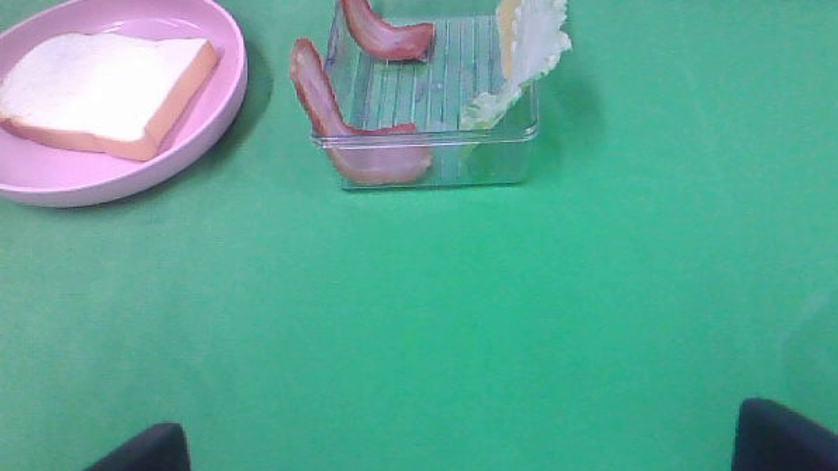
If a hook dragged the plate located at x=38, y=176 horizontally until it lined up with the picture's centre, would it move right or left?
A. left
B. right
B
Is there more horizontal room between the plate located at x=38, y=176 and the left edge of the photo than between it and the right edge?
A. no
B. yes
A
